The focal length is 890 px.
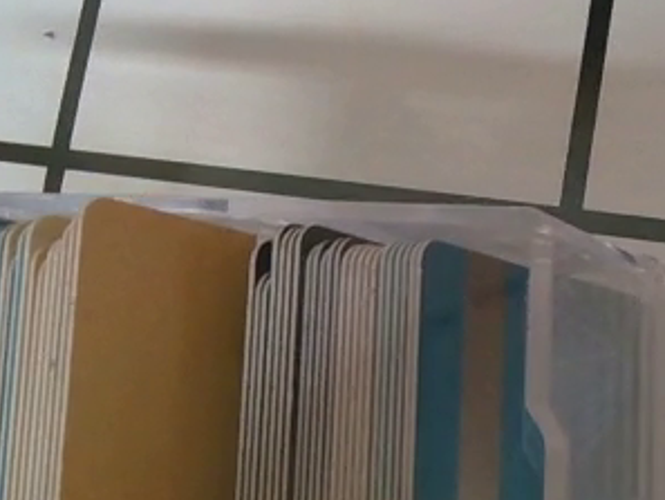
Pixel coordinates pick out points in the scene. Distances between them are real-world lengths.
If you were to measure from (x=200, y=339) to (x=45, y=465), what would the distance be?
20mm

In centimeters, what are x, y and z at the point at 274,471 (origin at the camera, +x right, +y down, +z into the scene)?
(-0.6, 2.4, 9.4)

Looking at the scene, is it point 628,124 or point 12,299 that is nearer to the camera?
point 12,299

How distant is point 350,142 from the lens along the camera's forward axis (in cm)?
16.3

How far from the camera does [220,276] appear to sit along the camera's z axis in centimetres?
10.2

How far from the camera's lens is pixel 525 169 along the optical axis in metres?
0.152

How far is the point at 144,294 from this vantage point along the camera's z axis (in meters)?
0.097

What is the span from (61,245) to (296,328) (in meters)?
0.026

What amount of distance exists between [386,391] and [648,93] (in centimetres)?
8.8

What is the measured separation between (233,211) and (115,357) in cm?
7.4

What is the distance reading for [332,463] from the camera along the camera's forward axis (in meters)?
0.090

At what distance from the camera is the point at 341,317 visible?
9.2cm

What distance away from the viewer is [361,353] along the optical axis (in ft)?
0.295

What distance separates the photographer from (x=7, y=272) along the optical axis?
0.325ft

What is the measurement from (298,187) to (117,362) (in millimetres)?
75

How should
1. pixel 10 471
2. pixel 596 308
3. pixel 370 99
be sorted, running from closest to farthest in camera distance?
pixel 10 471, pixel 596 308, pixel 370 99

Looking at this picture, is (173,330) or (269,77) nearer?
(173,330)

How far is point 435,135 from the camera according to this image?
159 millimetres

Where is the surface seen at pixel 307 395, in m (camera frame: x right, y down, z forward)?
(-0.002, 0.015, 0.093)

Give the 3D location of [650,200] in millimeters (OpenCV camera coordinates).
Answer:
(53, -8, 145)

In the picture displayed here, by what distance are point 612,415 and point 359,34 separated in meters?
0.082

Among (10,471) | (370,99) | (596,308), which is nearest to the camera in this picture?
(10,471)
